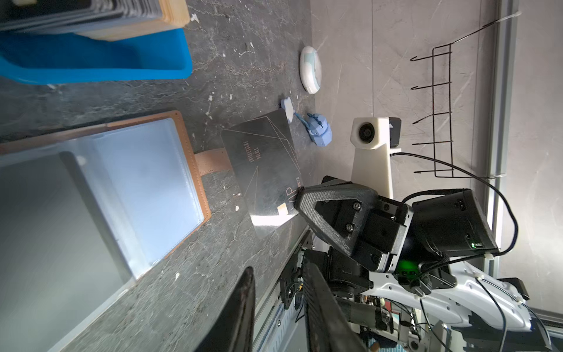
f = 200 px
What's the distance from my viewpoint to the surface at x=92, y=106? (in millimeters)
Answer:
~126 mm
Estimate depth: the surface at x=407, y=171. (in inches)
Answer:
~24.5 in
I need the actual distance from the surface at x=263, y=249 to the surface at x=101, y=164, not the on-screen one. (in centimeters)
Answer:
~25.0 cm
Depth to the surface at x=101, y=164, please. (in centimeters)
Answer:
~12.2 cm
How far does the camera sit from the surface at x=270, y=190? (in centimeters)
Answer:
~15.4 cm
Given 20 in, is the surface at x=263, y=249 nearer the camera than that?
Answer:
yes
